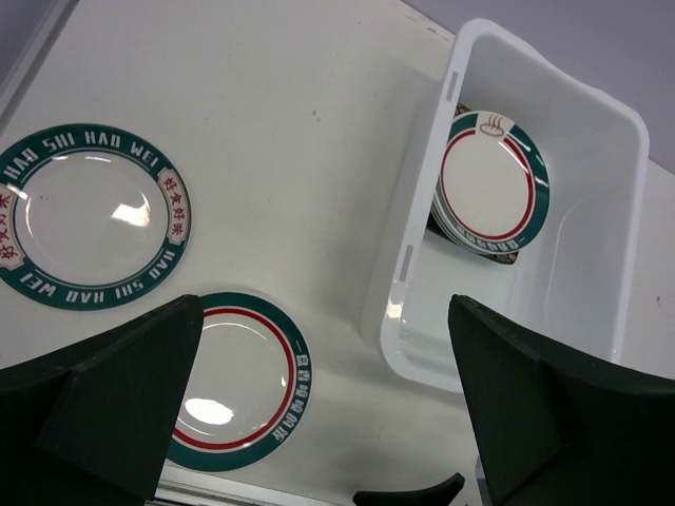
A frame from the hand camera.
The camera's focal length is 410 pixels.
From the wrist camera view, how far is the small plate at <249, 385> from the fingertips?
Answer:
The small plate at <249, 385> is 36.5cm away.
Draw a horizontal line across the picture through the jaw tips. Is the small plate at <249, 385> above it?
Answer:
No.
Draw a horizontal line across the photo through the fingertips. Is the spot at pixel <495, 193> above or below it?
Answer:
The spot at pixel <495, 193> appears above the fingertips in the photo.
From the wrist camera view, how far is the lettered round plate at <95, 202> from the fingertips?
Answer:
The lettered round plate at <95, 202> is 39.8cm away.
